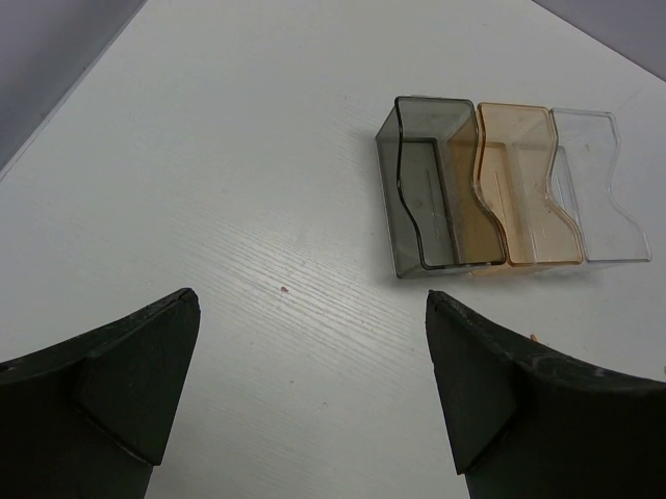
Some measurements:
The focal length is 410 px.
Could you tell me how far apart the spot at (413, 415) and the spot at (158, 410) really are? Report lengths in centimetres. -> Approx. 29.5 cm.
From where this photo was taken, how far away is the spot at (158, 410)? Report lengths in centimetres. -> Approx. 11.5 cm.
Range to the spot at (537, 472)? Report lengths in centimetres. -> Approx. 7.3 cm.
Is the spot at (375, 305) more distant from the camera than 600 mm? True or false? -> False.
